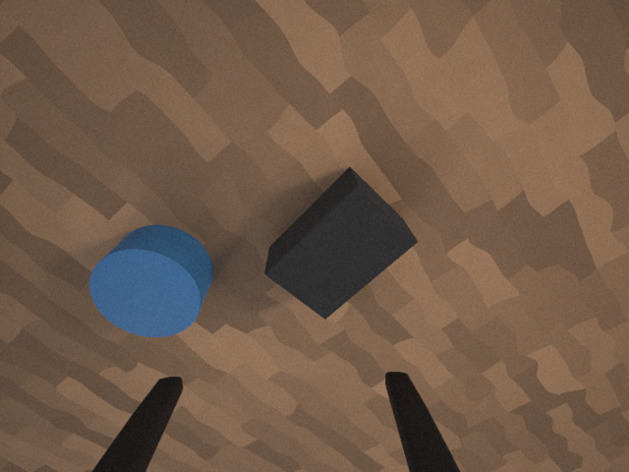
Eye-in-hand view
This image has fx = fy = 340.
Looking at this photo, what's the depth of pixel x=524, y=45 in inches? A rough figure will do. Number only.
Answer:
7
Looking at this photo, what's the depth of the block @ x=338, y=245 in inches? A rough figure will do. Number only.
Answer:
7
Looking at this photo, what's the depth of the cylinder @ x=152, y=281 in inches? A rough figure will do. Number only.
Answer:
7
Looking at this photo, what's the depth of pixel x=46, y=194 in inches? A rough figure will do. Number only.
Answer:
8
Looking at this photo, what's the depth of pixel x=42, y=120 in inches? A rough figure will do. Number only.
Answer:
7
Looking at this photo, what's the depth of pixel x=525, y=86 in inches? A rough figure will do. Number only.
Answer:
7
